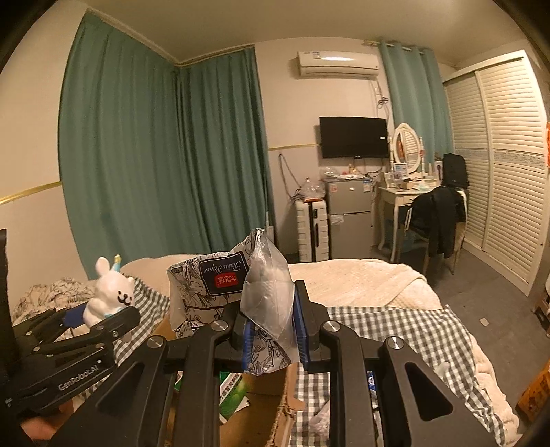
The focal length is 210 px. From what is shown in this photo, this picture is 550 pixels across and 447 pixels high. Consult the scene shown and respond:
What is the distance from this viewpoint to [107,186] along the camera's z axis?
105.1 cm

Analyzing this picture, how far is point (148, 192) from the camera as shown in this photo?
153.5cm

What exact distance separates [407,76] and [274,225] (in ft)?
8.009

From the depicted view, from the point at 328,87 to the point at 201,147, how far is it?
1.561 m

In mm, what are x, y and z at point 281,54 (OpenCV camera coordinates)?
(75, -1966, 1774)

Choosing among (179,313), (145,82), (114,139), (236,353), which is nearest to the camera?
(236,353)

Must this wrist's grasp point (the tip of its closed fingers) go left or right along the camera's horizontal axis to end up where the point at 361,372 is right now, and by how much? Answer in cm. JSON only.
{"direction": "right", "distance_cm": 2.6}

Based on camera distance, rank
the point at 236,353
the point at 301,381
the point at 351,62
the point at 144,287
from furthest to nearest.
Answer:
the point at 351,62, the point at 144,287, the point at 301,381, the point at 236,353

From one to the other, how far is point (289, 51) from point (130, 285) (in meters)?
2.612

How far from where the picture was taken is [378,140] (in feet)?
6.263

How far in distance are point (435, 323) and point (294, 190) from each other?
1994 millimetres

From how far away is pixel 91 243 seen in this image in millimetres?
901

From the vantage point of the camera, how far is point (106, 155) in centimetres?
101.4

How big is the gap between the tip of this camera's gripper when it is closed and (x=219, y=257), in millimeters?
42

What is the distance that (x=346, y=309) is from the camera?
1.549ft

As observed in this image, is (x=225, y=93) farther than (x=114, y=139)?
Yes

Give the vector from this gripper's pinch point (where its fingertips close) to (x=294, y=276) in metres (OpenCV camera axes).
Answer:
(0.065, 0.113, 0.545)

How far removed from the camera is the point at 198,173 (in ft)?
7.514

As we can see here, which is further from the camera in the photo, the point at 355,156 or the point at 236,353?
the point at 355,156

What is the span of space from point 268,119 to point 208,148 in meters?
0.751

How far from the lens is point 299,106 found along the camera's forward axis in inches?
76.95

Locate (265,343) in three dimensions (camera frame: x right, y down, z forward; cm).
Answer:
(-0.4, 5.5, 9.4)

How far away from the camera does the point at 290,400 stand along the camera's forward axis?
7.03 inches

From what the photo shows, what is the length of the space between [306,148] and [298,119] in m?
0.331

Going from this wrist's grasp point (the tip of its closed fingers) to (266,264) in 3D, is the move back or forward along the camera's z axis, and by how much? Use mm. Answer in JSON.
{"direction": "back", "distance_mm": 24}

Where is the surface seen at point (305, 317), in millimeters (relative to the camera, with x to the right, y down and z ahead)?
(14, 37, 85)

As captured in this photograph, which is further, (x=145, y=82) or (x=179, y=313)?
(x=145, y=82)
